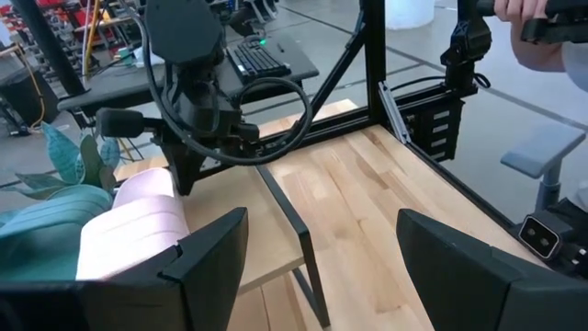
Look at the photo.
Give the depth of the pink slide at pixel (133, 231) relative to the camera. Answer in cm.
=> 28.7 cm
need to line up on the pink slide at pixel (133, 231), how much each way
Answer in cm.
=> 16.9 cm to the left / 10.0 cm down
